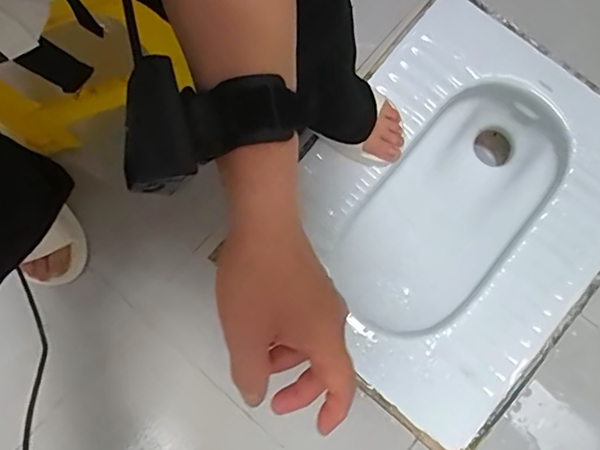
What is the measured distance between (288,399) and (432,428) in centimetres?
46.7

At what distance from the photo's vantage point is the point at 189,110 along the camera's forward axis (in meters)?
0.28

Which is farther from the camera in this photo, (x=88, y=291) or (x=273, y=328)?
(x=88, y=291)

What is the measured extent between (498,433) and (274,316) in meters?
0.55

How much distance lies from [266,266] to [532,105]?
0.66 m

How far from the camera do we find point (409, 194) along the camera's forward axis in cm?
86.5

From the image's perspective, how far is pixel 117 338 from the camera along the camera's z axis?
2.444 ft

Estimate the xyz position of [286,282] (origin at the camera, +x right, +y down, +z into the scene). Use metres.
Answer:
(-0.006, 0.029, 0.271)

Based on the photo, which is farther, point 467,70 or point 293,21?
point 467,70

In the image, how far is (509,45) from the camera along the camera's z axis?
754 millimetres

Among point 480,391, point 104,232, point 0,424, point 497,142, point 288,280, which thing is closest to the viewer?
point 288,280

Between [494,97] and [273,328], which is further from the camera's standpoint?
[494,97]

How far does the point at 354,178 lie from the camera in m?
0.76

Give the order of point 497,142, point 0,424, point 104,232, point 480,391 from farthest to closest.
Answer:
point 497,142, point 104,232, point 480,391, point 0,424

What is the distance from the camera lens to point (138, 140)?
283 millimetres

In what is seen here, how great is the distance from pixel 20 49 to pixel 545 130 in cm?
72.4

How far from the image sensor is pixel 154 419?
721 mm

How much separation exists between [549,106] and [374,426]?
527 millimetres

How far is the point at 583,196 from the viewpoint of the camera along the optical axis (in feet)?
2.35

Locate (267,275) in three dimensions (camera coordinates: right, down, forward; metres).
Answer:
(-0.016, 0.025, 0.271)

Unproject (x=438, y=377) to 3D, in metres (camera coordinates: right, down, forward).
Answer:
(0.194, 0.211, 0.724)

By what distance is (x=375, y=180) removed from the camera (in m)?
0.76

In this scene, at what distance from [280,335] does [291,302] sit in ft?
0.06
